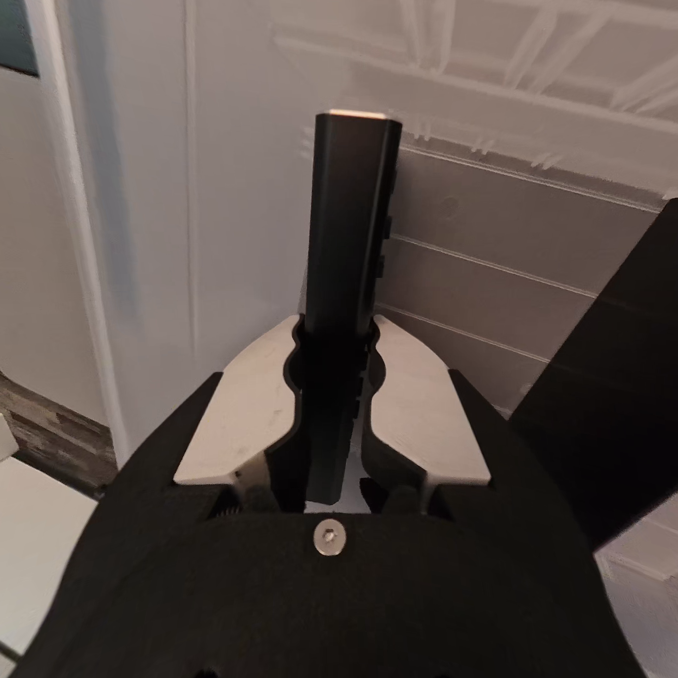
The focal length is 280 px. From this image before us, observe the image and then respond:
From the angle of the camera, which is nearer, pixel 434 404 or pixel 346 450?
pixel 434 404

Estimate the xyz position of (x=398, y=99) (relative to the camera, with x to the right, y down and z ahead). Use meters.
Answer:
(0.024, -0.097, 0.115)

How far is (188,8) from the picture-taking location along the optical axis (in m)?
0.12

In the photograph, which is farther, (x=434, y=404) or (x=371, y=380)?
(x=371, y=380)

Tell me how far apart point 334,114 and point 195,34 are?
108 millimetres

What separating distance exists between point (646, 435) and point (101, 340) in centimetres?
31.7

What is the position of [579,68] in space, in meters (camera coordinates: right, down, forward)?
(0.083, -0.093, 0.098)

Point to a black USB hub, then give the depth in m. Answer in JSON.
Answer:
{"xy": [350, 227], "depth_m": 0.087}

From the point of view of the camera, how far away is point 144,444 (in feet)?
0.23

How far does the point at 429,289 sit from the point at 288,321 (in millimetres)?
72

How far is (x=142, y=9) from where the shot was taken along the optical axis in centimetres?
12.6

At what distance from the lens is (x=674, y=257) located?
9.8cm

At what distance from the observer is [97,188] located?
171 mm

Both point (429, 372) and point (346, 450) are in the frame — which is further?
point (346, 450)

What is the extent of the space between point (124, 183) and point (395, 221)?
158mm

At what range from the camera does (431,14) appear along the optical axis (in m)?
0.10

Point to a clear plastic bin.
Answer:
(513, 91)

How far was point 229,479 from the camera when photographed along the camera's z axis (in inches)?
2.48

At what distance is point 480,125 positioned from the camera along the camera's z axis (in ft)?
0.36
